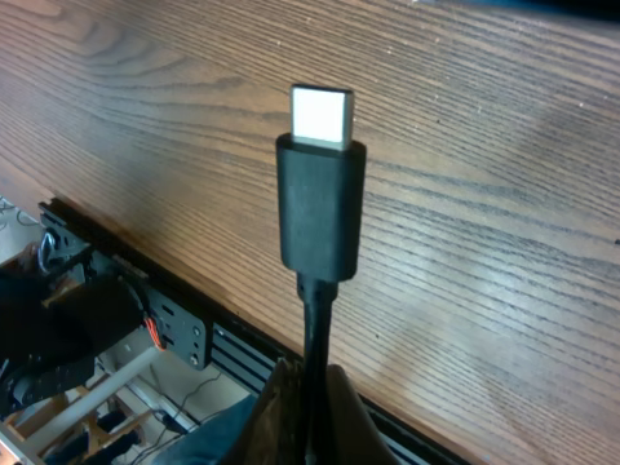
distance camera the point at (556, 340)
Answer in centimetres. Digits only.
22.9

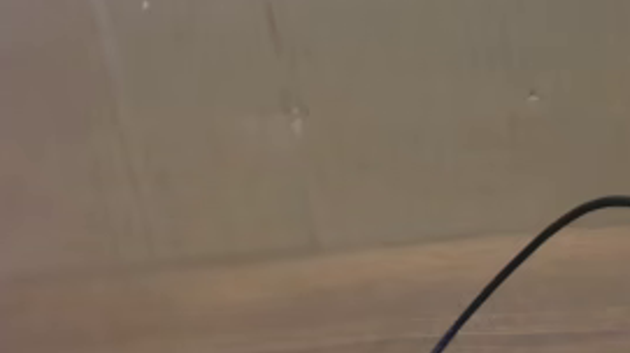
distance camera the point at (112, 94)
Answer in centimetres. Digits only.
67.1

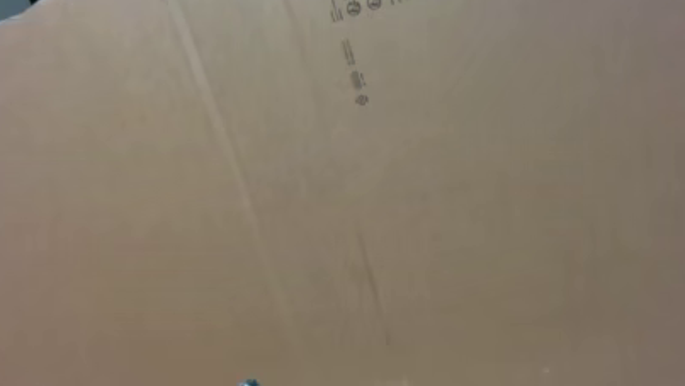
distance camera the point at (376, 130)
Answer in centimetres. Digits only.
66.4

